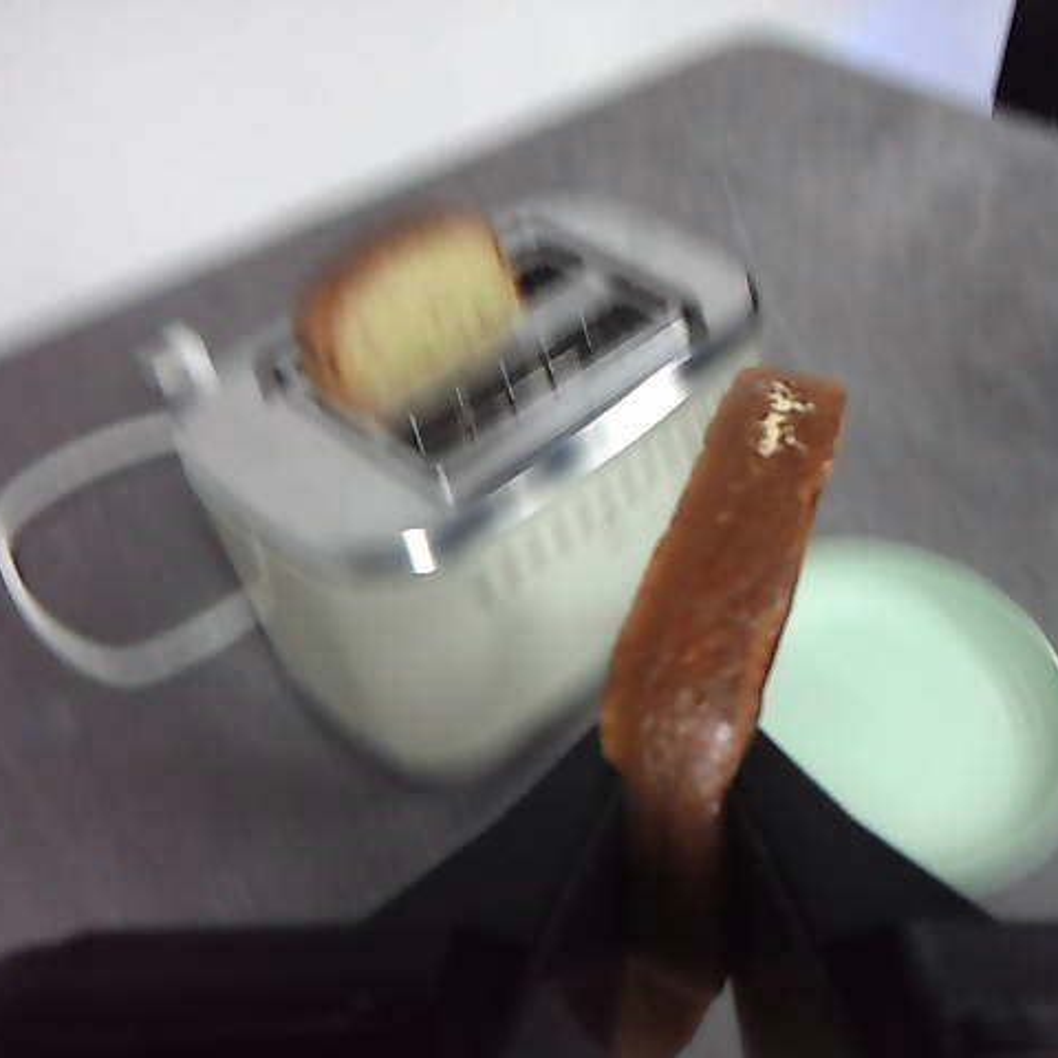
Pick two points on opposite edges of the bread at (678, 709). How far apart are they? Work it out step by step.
Actual span: about 1.7 cm
Endpoints: (602, 693), (755, 725)
Span in the image = sqrt((755 - 602)^2 + (725 - 693)^2) = 156 px
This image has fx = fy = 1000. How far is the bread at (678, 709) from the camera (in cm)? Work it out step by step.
Distance = focal length * actual span / span in the image = 1000 * 1.7 / 156 = 10.9 cm
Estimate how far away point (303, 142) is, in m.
0.823
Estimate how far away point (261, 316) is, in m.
0.744
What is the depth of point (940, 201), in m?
0.860
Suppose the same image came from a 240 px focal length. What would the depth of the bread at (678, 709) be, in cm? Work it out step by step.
Distance = focal length * actual span / span in the image = 240 * 1.7 / 156 = 2.6 cm
